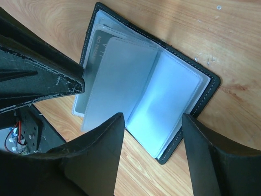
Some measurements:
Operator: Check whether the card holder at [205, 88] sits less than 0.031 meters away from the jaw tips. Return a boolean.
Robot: False
